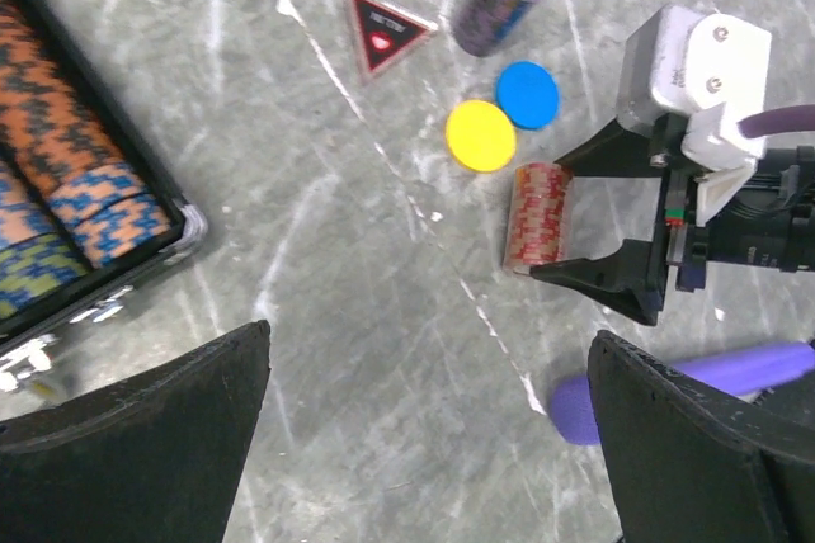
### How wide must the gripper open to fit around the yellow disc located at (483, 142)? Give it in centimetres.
5.1 centimetres.

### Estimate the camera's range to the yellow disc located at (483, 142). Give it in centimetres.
37.3 centimetres.

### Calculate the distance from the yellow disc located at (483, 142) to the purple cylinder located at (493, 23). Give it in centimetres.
7.5 centimetres.

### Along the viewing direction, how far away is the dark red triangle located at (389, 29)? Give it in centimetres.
36.0 centimetres.

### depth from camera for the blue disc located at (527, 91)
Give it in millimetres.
390 millimetres.

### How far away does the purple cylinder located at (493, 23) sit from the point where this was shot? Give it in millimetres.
348 millimetres.

